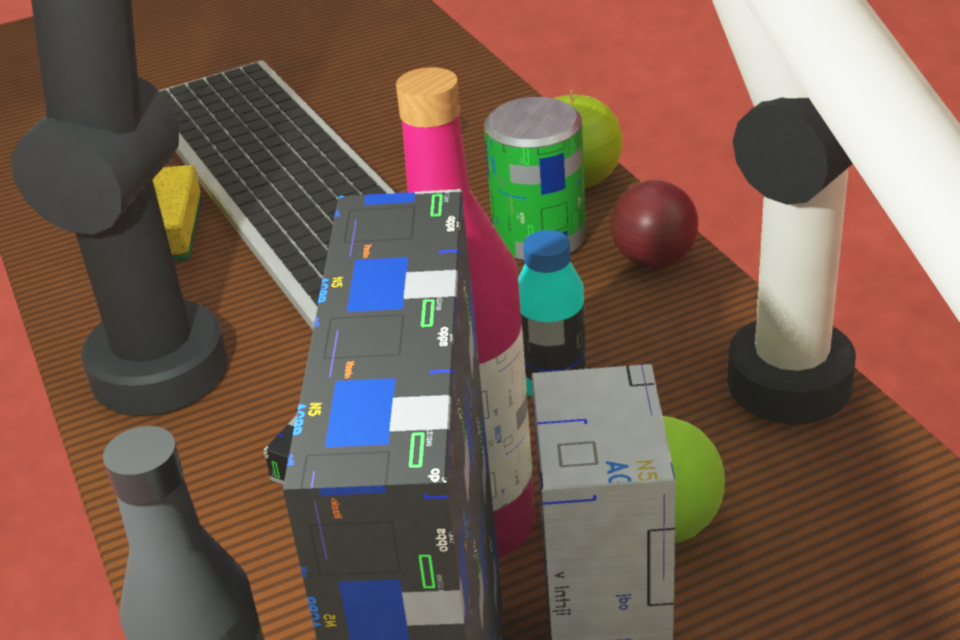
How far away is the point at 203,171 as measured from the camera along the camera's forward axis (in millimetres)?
1185

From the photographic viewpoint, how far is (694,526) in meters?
0.78

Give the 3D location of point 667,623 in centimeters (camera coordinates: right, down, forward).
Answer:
(9.3, 15.1, 67.4)

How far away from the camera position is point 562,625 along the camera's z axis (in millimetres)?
673

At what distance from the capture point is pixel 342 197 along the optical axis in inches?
24.19

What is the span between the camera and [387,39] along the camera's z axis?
1404 mm

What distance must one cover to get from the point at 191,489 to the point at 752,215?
1.52 metres

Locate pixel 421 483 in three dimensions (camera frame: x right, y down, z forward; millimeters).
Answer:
(-20, 56, 462)

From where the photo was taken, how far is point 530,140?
99.3 centimetres

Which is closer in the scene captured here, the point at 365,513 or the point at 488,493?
the point at 365,513

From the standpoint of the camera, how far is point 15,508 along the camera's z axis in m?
1.80

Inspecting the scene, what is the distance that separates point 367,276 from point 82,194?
0.35 meters

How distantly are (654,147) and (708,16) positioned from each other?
554 millimetres

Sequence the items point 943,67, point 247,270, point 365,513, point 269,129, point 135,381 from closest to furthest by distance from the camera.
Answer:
point 365,513
point 135,381
point 247,270
point 269,129
point 943,67

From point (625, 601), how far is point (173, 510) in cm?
22.8

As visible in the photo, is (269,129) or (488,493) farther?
(269,129)

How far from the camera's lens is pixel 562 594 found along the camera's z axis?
659mm
